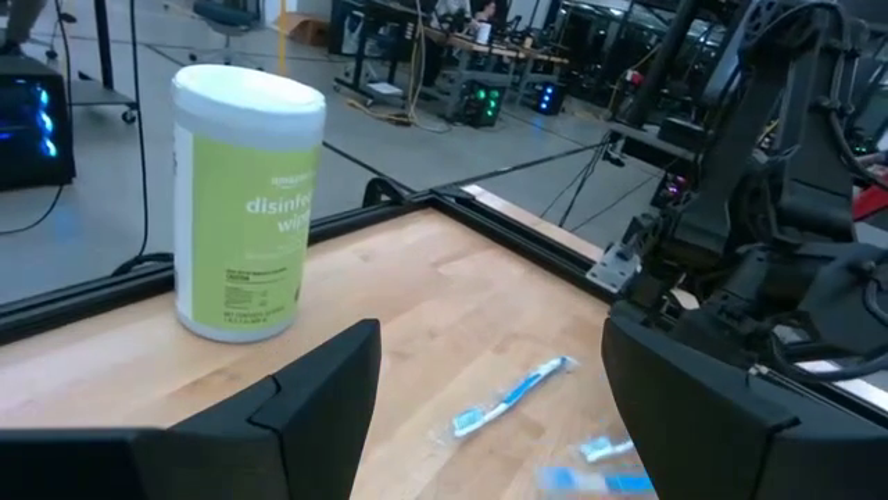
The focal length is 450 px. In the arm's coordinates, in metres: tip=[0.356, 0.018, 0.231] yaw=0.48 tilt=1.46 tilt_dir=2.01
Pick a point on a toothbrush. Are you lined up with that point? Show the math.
Toothbrush: pixel (473, 418)
Where the gripper would land, going straight down: below the image
Offset right in the image ≈ 0.084 m
Offset up in the image ≈ 0.198 m
Image right, in the arm's axes = (cos(yaw), sin(yaw)) = (cos(0.48), sin(0.48)) = (0.887, 0.462)
Image up, in the arm's axes = (-sin(yaw), cos(yaw)) = (-0.462, 0.887)
Move = offset right × image right + offset up × image up = 0.084 × (0.887, 0.462) + 0.198 × (-0.462, 0.887) = (-0.017, 0.214) m
Target = tip + move = (0.356, 0.018) + (-0.017, 0.214) = (0.339, 0.232) m
Distance to move = √((-0.017)² + 0.214²) = 0.215 m
Lined up (within 0.02 m)? 0.215 ≥ 0.02, so no
